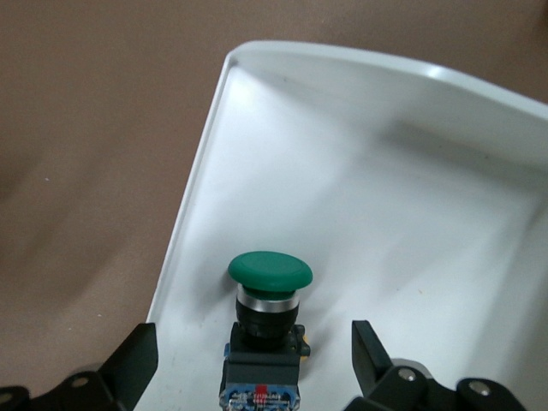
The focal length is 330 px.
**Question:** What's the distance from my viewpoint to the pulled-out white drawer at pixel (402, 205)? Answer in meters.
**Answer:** Roughly 0.231m.

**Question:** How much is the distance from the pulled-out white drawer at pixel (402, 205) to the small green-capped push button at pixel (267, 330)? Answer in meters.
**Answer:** Roughly 0.125m.

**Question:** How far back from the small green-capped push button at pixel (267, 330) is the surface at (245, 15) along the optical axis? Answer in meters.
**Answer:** Roughly 0.048m.

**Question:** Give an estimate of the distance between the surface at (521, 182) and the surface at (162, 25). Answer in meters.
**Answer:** Roughly 0.267m.

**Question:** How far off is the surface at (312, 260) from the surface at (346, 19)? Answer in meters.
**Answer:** Roughly 0.176m.

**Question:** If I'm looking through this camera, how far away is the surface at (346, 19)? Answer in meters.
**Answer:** Roughly 0.238m.

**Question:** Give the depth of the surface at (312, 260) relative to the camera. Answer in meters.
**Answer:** Roughly 0.231m.

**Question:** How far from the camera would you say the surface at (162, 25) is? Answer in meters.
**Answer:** Roughly 0.231m.

